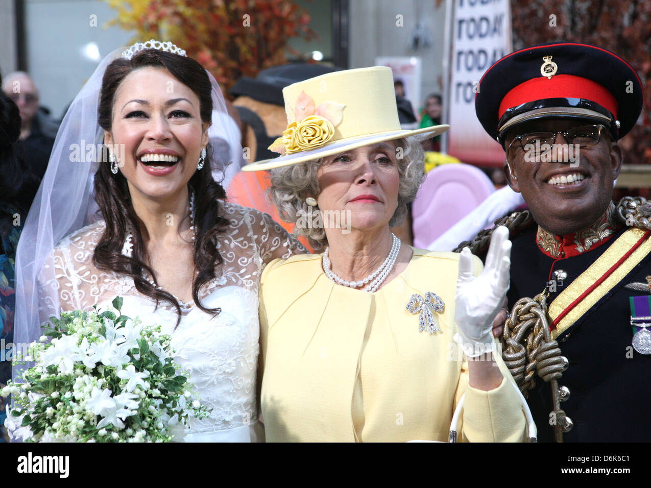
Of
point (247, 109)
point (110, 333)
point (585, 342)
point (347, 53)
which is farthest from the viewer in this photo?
point (347, 53)

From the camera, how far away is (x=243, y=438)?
2517 mm

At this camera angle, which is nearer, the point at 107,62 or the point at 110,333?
the point at 110,333

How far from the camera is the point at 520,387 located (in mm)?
2291

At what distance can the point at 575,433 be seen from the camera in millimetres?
2235

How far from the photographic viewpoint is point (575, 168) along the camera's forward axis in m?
2.23

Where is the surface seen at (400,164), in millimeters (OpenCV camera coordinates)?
(283, -301, 2532)

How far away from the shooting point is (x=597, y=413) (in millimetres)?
2209

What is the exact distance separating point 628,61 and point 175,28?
489 centimetres

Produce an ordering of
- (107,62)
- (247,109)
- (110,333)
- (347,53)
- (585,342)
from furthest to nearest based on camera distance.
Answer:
(347,53)
(247,109)
(107,62)
(585,342)
(110,333)

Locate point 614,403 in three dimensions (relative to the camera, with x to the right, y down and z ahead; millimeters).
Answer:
(943, 521, 2194)

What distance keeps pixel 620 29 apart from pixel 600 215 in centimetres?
585

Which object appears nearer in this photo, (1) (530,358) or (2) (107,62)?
(1) (530,358)

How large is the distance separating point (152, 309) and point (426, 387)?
3.40 ft

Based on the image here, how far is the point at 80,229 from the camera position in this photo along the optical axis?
2.73 m

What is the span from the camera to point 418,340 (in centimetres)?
225

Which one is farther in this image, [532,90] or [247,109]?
[247,109]

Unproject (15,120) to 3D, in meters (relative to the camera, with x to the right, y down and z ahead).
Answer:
(-1.28, -0.51, 2.76)

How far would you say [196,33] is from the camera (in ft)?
23.4

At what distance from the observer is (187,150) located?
8.41 feet

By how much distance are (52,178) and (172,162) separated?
0.52 metres

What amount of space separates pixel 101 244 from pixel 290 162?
84 cm

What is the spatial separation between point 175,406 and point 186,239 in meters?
0.92
